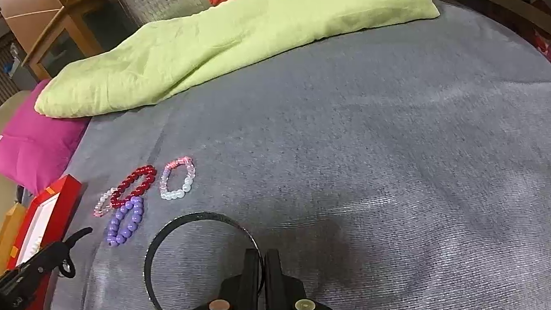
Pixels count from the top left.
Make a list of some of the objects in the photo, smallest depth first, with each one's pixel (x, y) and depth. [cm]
- purple bead bracelet: [116, 236]; 24.1 cm
- clear pink bead bracelet: [187, 161]; 25.7 cm
- red bead bracelet: [148, 171]; 28.3 cm
- pink white bead bracelet: [103, 206]; 29.8 cm

